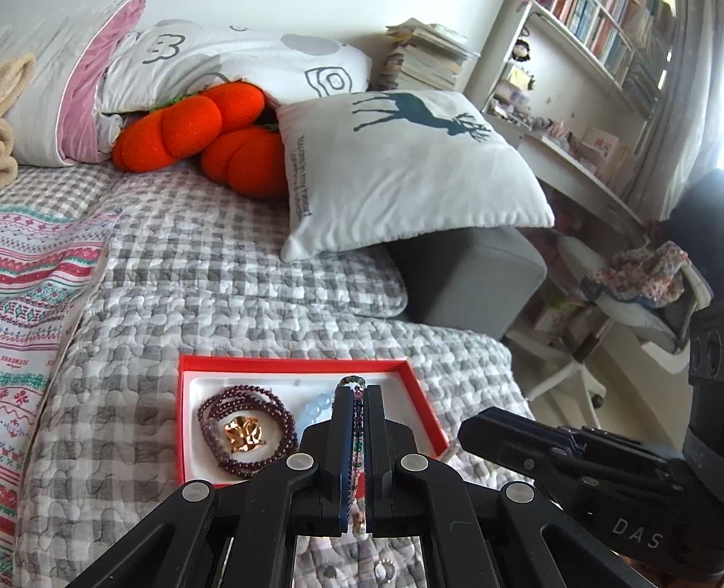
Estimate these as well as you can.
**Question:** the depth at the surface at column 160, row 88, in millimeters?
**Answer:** 526

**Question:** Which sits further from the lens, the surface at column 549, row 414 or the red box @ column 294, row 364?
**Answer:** surface at column 549, row 414

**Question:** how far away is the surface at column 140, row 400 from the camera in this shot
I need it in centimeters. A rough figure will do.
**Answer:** 21

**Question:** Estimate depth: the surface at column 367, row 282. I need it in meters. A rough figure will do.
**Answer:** 0.49

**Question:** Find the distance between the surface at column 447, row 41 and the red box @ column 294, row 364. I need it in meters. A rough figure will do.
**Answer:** 0.94

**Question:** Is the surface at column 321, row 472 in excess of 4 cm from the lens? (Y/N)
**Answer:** Y

